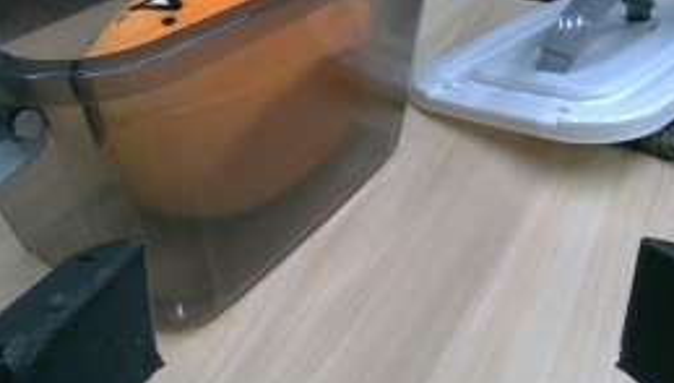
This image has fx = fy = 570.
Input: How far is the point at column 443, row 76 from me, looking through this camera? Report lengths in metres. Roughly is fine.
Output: Its depth is about 0.39 m.
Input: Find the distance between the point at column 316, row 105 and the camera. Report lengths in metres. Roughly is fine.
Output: Depth: 0.25 m.
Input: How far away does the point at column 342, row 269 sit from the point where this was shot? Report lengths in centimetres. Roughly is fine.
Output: 27 cm, roughly.
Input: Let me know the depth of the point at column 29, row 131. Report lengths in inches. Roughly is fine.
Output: Depth: 6 in.
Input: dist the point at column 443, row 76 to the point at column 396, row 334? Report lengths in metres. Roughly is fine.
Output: Looks like 0.21 m.
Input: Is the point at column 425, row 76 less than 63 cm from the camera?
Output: yes
